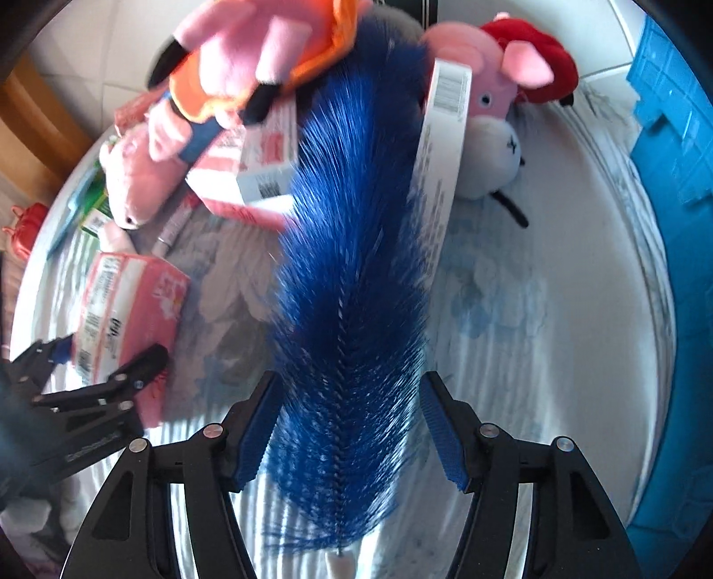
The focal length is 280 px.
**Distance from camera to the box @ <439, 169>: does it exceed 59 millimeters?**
Yes.

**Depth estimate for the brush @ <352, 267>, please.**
Depth: 10.0 centimeters.

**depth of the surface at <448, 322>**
Roughly 15.6 centimeters from the viewpoint.

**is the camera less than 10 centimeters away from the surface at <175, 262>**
No.

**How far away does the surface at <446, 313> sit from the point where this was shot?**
Depth: 15.8 centimeters.

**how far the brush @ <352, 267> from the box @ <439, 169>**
~6.3 centimeters

